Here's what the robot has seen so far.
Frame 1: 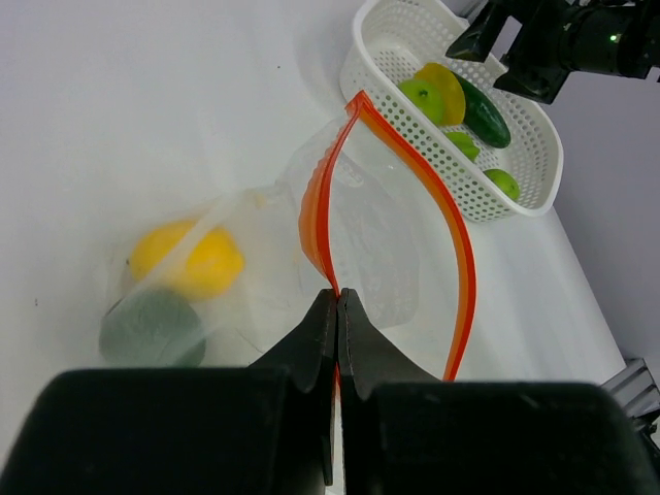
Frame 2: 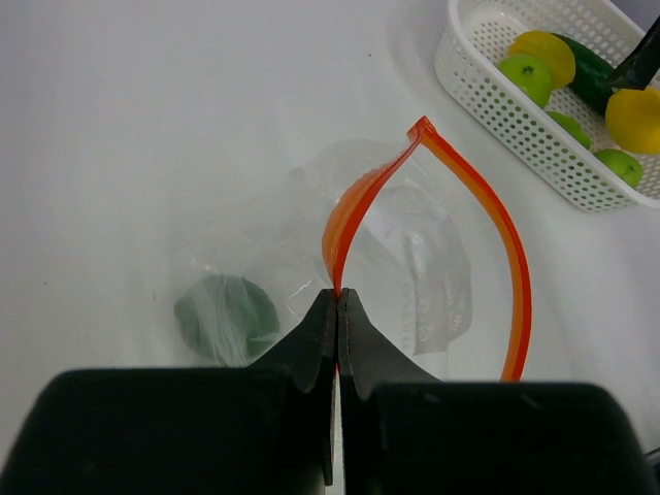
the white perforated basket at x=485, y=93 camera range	45.4 cm
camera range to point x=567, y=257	48.5 cm
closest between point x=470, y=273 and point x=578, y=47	point x=470, y=273
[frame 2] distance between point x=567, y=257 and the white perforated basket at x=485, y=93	22.0 cm
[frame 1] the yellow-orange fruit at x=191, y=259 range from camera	31.4 cm
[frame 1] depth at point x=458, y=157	48.0 cm
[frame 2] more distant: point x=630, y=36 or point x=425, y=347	point x=630, y=36
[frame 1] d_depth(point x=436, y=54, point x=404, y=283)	15.0 cm
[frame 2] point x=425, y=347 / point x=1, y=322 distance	36.9 cm
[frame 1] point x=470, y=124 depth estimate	63.6 cm
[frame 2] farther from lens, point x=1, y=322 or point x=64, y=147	point x=64, y=147
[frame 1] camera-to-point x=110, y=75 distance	39.4 cm
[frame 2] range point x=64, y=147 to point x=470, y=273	42.3 cm
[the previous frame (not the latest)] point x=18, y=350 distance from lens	28.7 cm
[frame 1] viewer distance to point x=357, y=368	8.0 cm
